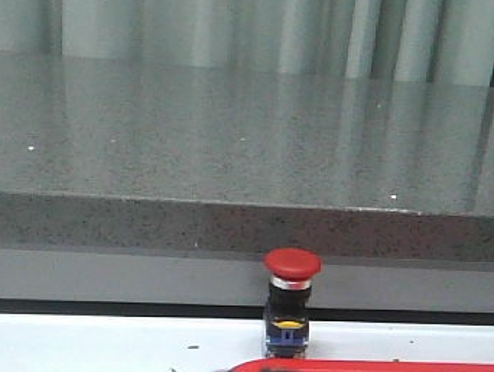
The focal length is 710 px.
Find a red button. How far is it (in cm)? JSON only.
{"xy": [292, 264], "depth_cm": 47.4}
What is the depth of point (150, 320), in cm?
54.1
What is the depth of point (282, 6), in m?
1.069
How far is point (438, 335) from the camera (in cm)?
56.0
